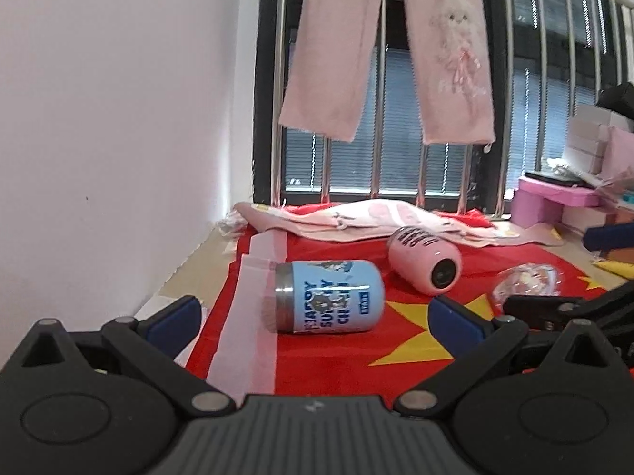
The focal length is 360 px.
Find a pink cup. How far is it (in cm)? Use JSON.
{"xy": [422, 259], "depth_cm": 45.6}
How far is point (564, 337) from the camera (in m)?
0.07
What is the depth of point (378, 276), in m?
0.37
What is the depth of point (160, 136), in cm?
45.7
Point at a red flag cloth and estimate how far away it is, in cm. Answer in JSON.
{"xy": [385, 360], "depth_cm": 32.3}
